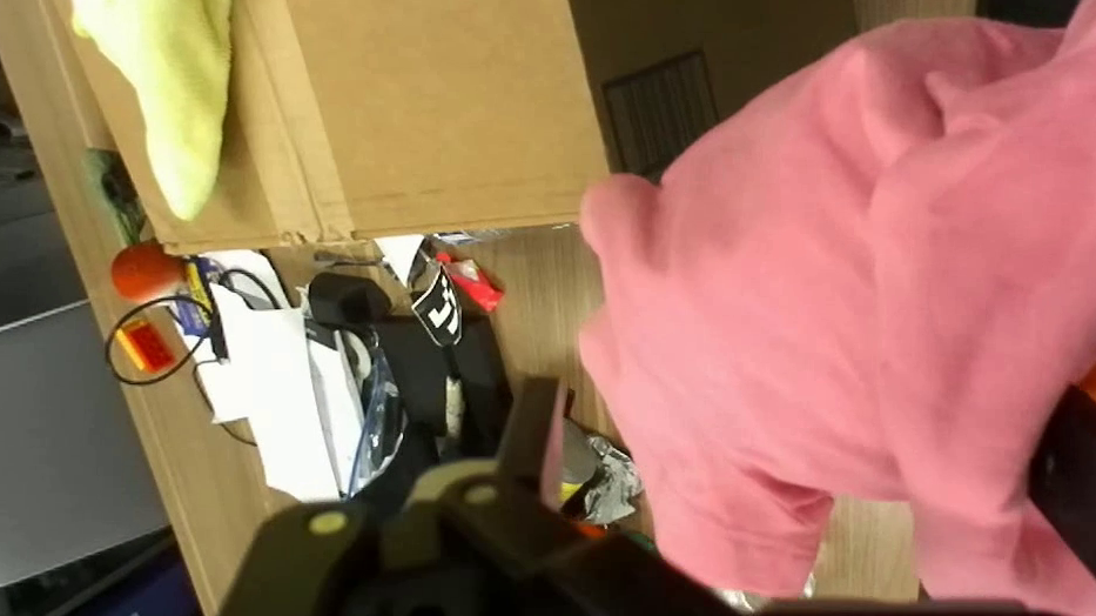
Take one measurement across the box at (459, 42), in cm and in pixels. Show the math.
Real size ~ 43.4 cm
Edge pixels: (84, 67), (853, 16)
Size in pixels = sqrt((853 - 84)**2 + (67 - 16)**2) = 771 px
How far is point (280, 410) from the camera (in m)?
1.02
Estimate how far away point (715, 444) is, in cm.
22.1
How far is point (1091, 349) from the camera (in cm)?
13.6
